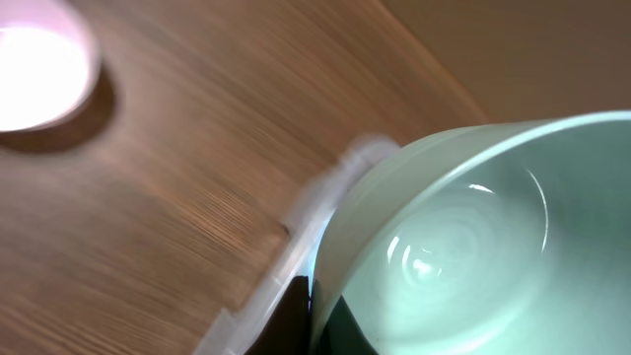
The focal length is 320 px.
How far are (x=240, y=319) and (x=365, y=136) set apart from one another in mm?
256

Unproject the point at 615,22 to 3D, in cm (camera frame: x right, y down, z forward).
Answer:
(30.2, -15.7, 32.1)

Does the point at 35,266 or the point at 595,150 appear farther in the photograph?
the point at 35,266

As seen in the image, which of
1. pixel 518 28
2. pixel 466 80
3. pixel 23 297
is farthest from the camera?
pixel 466 80

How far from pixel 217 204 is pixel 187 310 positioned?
4.15 inches

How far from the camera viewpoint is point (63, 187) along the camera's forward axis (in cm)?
27.9

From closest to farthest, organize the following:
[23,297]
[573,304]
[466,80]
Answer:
1. [573,304]
2. [23,297]
3. [466,80]

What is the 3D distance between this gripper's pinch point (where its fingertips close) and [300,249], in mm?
269

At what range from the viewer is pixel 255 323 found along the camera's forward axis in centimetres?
33.3

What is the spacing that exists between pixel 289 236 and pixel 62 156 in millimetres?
225

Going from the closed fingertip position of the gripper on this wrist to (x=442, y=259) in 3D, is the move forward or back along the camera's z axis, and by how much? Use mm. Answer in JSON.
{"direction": "forward", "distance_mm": 24}

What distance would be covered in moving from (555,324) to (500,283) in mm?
24

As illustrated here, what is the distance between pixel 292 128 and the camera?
371mm

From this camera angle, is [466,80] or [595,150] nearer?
[595,150]

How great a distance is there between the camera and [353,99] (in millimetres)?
407

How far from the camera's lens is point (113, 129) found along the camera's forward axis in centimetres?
29.9

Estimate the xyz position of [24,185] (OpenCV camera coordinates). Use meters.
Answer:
(-0.247, 0.007, 0.268)

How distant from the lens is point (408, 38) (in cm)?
45.4

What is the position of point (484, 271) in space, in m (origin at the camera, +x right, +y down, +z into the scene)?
(0.065, 0.036, 0.122)

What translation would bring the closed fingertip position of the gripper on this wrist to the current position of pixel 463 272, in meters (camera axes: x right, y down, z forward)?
(0.057, 0.002, 0.026)

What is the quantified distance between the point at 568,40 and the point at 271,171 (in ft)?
1.198

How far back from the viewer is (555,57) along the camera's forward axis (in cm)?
38.0

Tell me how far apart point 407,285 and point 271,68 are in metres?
0.310

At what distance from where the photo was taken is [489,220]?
11.6 centimetres

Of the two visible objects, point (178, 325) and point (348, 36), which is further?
point (348, 36)

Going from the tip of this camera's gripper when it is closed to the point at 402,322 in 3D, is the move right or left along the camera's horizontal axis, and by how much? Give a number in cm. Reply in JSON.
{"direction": "right", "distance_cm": 3.5}

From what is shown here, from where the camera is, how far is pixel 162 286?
0.302 m
